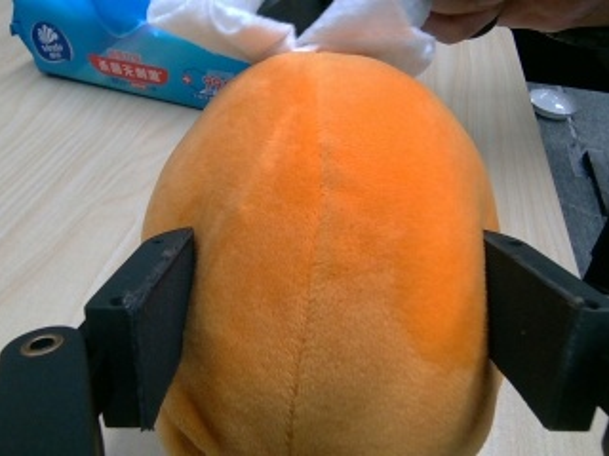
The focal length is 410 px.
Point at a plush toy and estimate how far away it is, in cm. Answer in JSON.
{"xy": [324, 185], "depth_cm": 7.4}
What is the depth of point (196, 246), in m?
0.086
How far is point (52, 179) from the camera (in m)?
0.241
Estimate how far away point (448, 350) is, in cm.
7.2
